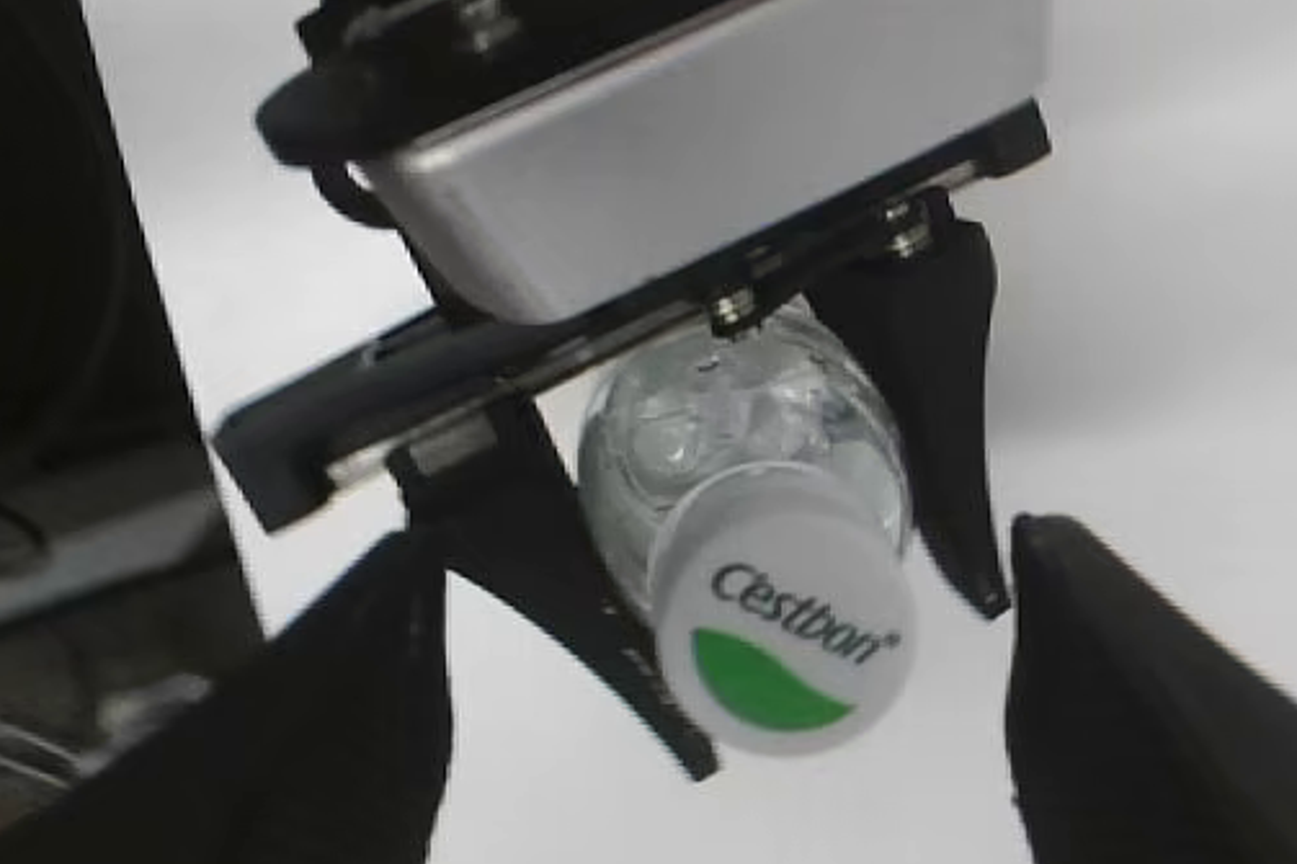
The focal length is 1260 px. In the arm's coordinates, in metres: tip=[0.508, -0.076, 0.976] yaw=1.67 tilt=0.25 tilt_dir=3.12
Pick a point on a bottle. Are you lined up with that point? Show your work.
Bottle: pixel (795, 664)
Spot straight below the gripper: (722, 540)
Offset right in the picture ≈ 0.008 m
Offset up in the picture ≈ -0.016 m
Picture right, in the arm's axes = (cos(yaw), sin(yaw)) = (cos(1.67), sin(1.67)) = (-0.099, 0.995)
Picture up, in the arm's axes = (-sin(yaw), cos(yaw)) = (-0.995, -0.099)
Move = offset right · picture right + offset up · picture up = 0.008 · (-0.099, 0.995) + (-0.016) · (-0.995, -0.099) = (0.015, 0.010) m
Target = tip + move = (0.508, -0.076) + (0.015, 0.010) = (0.523, -0.066) m
Distance to move = √(0.015² + 0.010²) = 0.018 m
Lined up (within 0.02 m)? 0.018 < 0.02, so yes
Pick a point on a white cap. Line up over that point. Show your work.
White cap: pixel (777, 586)
Spot straight below the gripper: (722, 540)
Offset right in the picture ≈ 0.006 m
Offset up in the picture ≈ -0.006 m
Picture right, in the arm's axes = (cos(yaw), sin(yaw)) = (cos(1.67), sin(1.67)) = (-0.099, 0.995)
Picture up, in the arm's axes = (-sin(yaw), cos(yaw)) = (-0.995, -0.099)
Move = offset right · picture right + offset up · picture up = 0.006 · (-0.099, 0.995) + (-0.006) · (-0.995, -0.099) = (0.005, 0.007) m
Target = tip + move = (0.508, -0.076) + (0.005, 0.007) = (0.513, -0.069) m
Distance to move = √(0.005² + 0.007²) = 0.009 m
Lined up to begin with (within 0.02 m)? 0.009 < 0.02, so yes
